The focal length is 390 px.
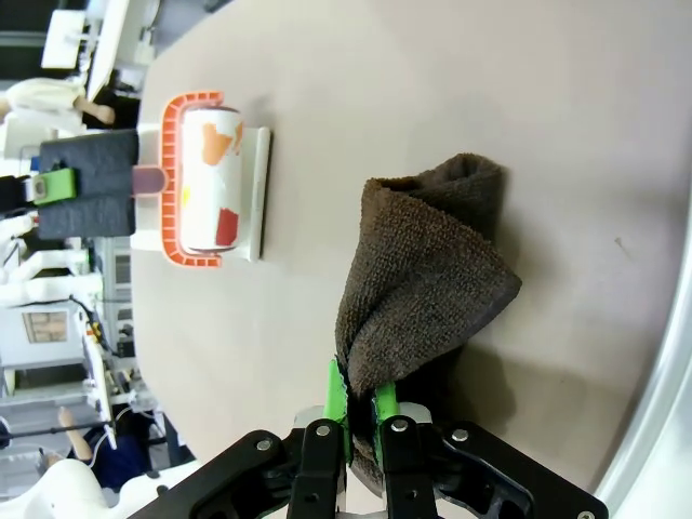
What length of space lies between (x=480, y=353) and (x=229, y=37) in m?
0.385

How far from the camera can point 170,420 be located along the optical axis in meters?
0.573

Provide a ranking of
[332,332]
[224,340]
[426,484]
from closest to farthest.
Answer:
1. [426,484]
2. [332,332]
3. [224,340]

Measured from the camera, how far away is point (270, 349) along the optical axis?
1.046 ft

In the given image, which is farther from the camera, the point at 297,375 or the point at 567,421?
the point at 297,375

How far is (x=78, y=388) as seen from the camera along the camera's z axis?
444.7cm

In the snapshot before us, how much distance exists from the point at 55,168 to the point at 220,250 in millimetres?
157

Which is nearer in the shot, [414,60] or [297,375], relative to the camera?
[414,60]

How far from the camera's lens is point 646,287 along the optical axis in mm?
123

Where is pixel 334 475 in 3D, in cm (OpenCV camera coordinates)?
(-0.3, 4.7, 8.1)

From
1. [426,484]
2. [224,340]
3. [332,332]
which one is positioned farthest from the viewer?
[224,340]

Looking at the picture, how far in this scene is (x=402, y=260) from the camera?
133 millimetres

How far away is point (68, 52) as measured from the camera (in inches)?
121.61

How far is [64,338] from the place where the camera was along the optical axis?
2405 millimetres

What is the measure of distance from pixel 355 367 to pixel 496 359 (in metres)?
0.084

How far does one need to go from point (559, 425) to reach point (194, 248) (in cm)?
26.5

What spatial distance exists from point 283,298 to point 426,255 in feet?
0.607

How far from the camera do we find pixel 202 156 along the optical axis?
0.872ft

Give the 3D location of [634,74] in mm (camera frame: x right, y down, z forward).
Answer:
(118, -79, 117)

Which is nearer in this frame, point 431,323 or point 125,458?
point 431,323

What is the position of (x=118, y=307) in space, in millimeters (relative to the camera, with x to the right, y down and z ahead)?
(-1153, 208, 1765)

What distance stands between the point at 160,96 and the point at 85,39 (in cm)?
448.0

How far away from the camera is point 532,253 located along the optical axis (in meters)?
0.160
